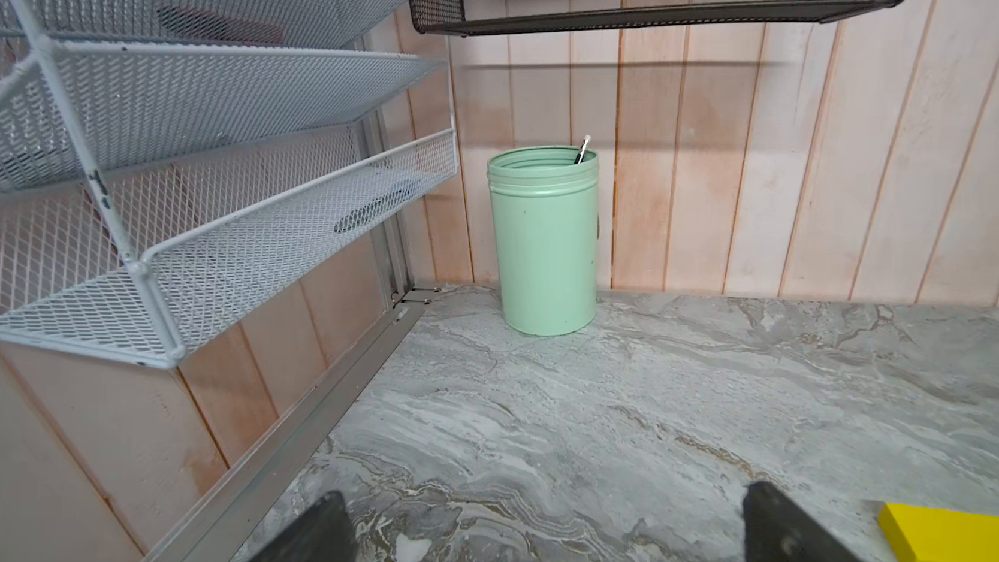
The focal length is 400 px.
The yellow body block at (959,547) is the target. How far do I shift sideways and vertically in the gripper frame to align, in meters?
Go 0.214 meters right and 0.124 meters down.
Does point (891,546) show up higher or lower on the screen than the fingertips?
In the picture, point (891,546) appears lower than the fingertips.
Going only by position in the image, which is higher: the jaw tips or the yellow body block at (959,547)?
In the image, the jaw tips appear higher than the yellow body block at (959,547).
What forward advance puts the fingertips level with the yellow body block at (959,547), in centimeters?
6.3 centimeters.
